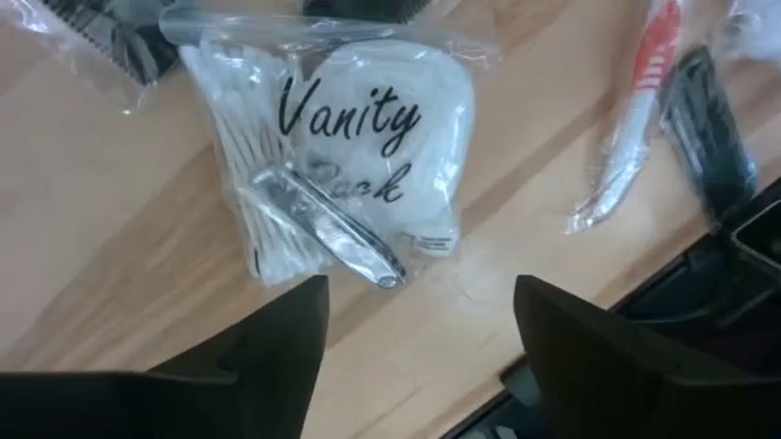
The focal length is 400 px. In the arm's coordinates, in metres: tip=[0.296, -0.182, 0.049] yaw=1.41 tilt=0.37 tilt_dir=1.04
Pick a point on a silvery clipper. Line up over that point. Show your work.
Silvery clipper: pixel (328, 226)
Going straight down, the gripper lands at: (377, 219)
Offset right in the image: about -0.018 m
Offset up in the image: about -0.002 m
Image right, in the arm's axes = (cos(yaw), sin(yaw)) = (cos(1.41), sin(1.41)) = (0.160, 0.987)
Image up, in the arm's axes = (-sin(yaw), cos(yaw)) = (-0.987, 0.160)
Move = offset right * image right + offset up * image up = -0.018 * (0.160, 0.987) + (-0.002) * (-0.987, 0.160) = (-0.001, -0.018) m
Target = tip + move = (0.296, -0.182) + (-0.001, -0.018) = (0.295, -0.200) m
Length of the move = sqrt((-0.001)^2 + (-0.018)^2) = 0.018 m
Lined up to begin with (within 0.02 m)? 0.018 < 0.02, so yes
